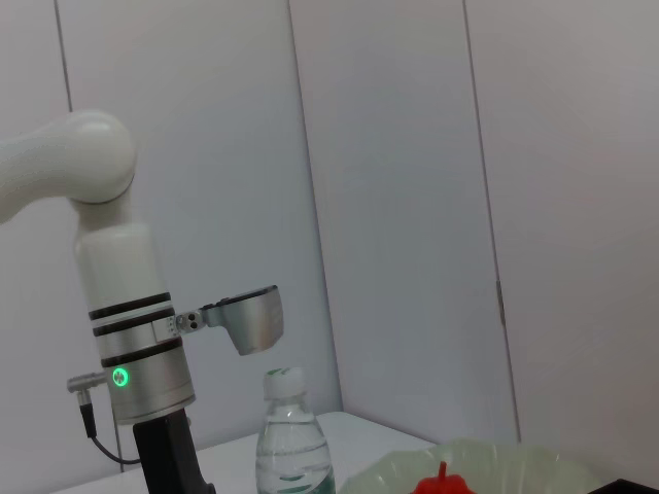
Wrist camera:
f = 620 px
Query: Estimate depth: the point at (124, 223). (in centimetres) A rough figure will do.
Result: ~43 centimetres.
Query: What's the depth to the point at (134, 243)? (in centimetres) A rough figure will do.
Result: ~42 centimetres.
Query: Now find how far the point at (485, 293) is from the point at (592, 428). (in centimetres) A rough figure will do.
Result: ~17 centimetres.
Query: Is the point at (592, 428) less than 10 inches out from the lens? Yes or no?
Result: No.
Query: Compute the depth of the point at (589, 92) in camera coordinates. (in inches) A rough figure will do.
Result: ~22 inches.
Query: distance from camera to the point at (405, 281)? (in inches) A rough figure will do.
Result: ~33 inches.
